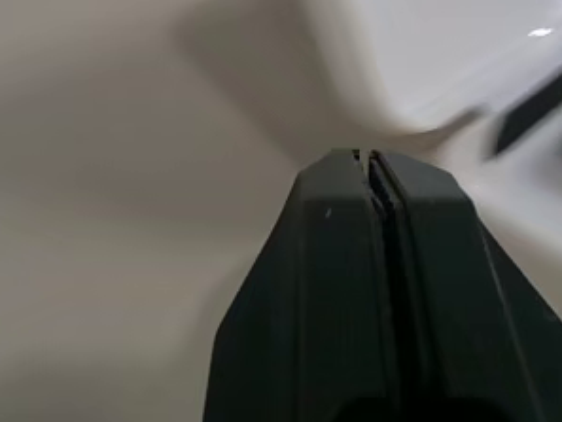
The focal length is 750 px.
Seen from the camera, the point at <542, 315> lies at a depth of 67 mm.
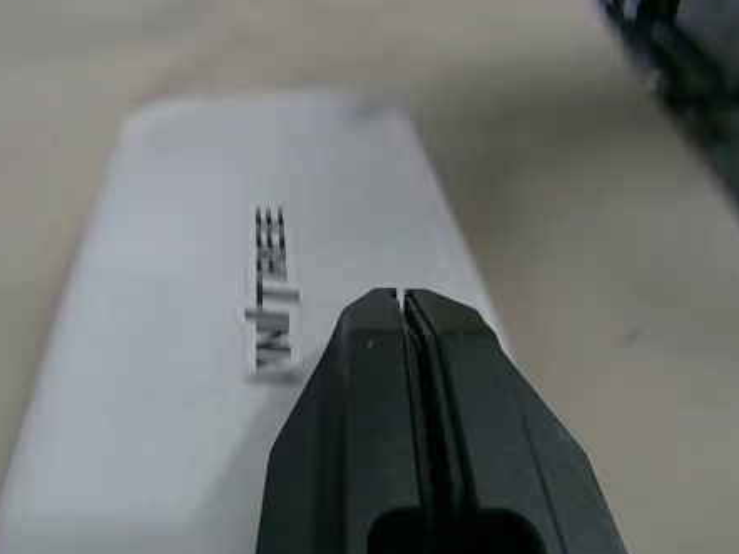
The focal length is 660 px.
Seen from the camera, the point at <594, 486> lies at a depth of 64 mm.
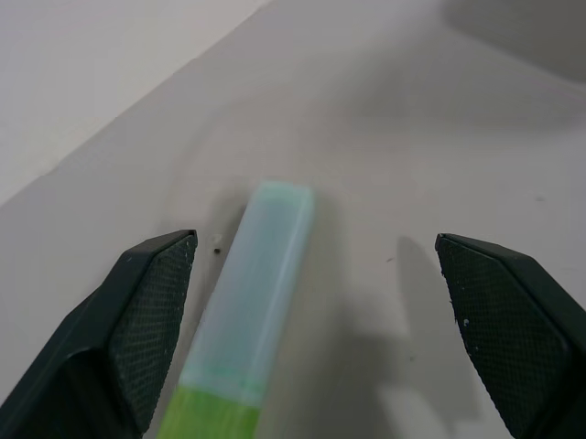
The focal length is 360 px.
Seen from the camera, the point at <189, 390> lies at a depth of 108 mm.
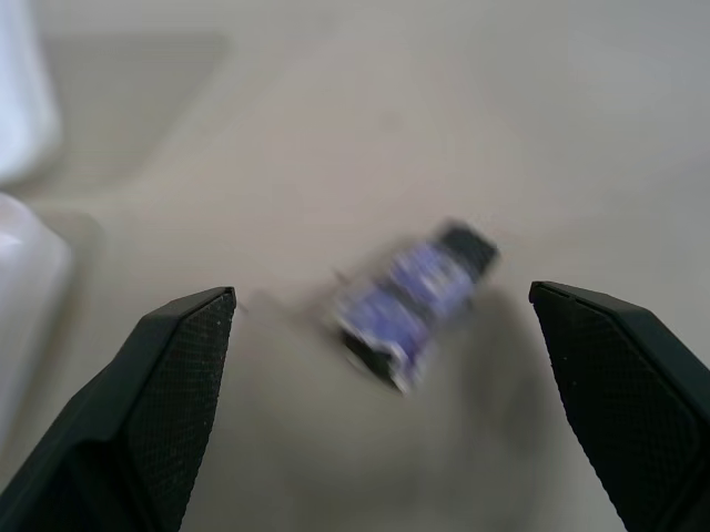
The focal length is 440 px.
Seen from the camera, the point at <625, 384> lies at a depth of 68 mm.
